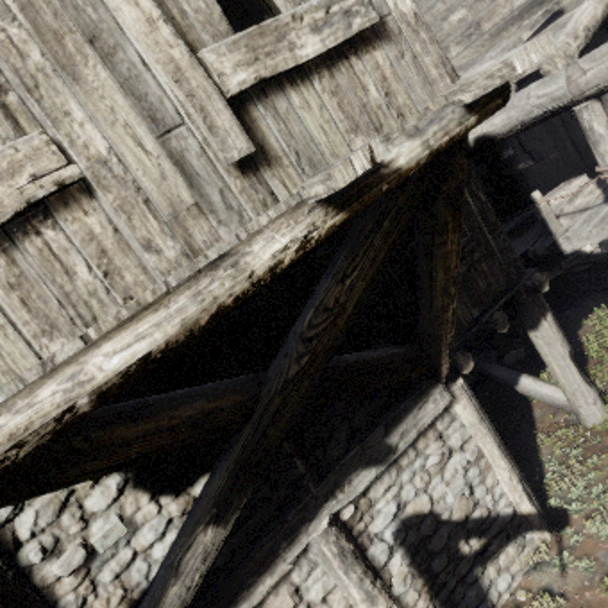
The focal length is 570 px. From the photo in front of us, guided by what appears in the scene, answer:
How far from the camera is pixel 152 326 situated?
3093 millimetres

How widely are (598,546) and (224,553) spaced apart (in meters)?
4.74

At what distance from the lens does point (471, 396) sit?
22.9ft

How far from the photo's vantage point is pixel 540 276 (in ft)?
26.4

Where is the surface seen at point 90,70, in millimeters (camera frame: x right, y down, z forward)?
(-1145, -1241, 3230)

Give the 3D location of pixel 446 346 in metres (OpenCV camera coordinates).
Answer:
(1.58, 0.49, 6.27)

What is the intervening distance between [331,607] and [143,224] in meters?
4.59

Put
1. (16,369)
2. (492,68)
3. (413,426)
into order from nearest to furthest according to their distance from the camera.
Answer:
(16,369) < (492,68) < (413,426)

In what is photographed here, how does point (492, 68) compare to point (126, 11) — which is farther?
point (492, 68)

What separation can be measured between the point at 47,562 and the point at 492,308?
5930mm

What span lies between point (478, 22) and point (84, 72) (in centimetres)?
1028

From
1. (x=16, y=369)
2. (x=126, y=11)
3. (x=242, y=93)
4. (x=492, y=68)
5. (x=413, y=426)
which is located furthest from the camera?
(x=413, y=426)

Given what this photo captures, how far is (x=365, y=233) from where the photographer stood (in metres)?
4.48

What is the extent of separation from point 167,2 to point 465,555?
6.40 m

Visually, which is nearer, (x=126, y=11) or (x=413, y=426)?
(x=126, y=11)

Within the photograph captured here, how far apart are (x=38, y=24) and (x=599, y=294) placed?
11892mm

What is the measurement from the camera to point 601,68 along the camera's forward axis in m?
7.83

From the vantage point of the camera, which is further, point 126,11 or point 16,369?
point 126,11

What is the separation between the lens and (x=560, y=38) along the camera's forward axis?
834 centimetres

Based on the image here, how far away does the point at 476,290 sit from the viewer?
25.1ft

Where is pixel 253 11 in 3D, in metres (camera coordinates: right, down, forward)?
(-0.47, -2.76, 5.71)

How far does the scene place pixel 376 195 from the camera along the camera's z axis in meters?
3.93

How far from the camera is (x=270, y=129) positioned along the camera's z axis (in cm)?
372
